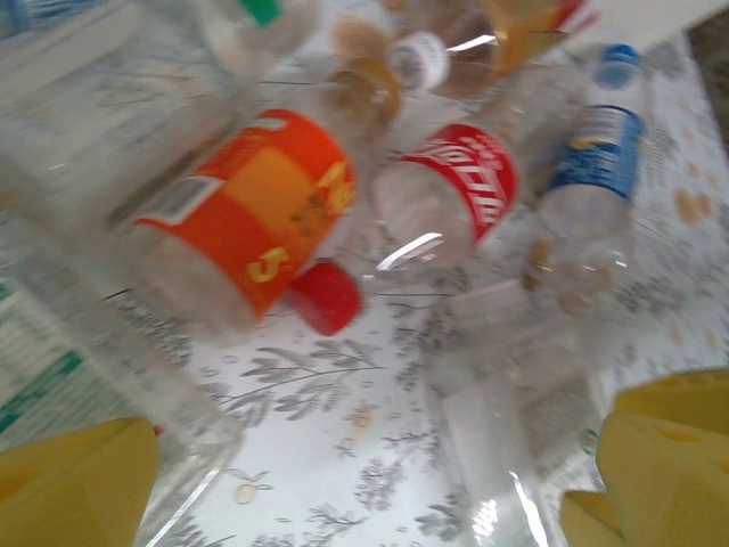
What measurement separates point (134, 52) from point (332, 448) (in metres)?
0.210

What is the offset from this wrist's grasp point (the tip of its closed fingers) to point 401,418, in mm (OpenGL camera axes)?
(16, -42, -140)

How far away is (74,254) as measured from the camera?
0.586 feet

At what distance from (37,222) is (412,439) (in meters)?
0.199

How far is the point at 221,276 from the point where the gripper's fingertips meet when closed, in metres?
0.079

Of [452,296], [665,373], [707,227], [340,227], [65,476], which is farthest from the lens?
[707,227]

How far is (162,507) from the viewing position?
12.4 centimetres

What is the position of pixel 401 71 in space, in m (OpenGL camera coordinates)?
(0.018, 0.112, -0.243)

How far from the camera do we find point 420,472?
0.764ft

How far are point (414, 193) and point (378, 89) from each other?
0.180ft

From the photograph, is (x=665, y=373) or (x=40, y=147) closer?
(x=40, y=147)

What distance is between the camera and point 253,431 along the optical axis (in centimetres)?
19.7

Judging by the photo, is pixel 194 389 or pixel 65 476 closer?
pixel 65 476

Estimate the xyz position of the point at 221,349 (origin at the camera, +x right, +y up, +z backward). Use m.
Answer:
(-0.066, -0.034, -0.199)

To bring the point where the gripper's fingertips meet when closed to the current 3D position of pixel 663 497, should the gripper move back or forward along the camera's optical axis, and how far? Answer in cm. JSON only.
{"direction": "back", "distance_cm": 1.8}

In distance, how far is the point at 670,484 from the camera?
2.90 inches

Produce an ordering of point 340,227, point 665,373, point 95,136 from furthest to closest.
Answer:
point 665,373 → point 340,227 → point 95,136

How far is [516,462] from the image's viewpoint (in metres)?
0.209

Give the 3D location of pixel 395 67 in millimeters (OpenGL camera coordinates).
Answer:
(15, 115, -246)

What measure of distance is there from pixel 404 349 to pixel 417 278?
0.137ft

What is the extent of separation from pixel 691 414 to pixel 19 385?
271 millimetres

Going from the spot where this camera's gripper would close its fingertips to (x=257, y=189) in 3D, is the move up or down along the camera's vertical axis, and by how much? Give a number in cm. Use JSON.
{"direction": "up", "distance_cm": 6.4}

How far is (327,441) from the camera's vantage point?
0.213 m

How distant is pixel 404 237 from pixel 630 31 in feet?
0.959

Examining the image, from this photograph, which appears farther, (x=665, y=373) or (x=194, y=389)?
(x=665, y=373)

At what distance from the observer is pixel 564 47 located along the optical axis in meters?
0.384

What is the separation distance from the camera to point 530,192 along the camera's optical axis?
325 millimetres
